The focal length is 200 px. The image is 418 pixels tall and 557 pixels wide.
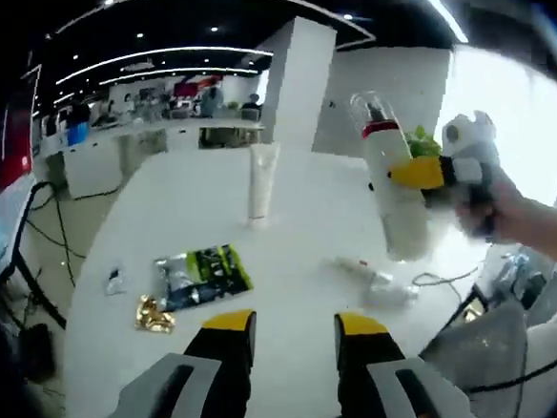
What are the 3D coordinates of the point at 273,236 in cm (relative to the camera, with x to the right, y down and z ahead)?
(-1.1, 5.8, 43.2)

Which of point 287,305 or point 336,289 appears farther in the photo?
point 336,289

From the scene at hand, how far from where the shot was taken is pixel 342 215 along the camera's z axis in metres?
0.561

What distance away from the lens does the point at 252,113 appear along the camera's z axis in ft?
11.198

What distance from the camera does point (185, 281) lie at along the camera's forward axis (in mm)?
285

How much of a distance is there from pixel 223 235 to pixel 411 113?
275.4 centimetres

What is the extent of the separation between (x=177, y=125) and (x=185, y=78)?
9.266 ft

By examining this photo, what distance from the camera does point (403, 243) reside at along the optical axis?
144 mm

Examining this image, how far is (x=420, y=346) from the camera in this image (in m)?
0.209

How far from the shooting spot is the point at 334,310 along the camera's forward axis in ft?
0.918

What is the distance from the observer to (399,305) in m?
0.288

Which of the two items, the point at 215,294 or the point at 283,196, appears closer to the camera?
the point at 215,294

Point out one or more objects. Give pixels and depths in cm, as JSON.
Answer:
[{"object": "white round table", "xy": [296, 211], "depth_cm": 54.4}]

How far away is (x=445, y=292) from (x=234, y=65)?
5.362 metres

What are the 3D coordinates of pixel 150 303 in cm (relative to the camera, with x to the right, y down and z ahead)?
(-19.6, 13.6, 23.3)

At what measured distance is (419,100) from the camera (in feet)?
6.077

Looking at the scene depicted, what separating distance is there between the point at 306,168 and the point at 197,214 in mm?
599

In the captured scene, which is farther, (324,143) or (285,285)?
(324,143)
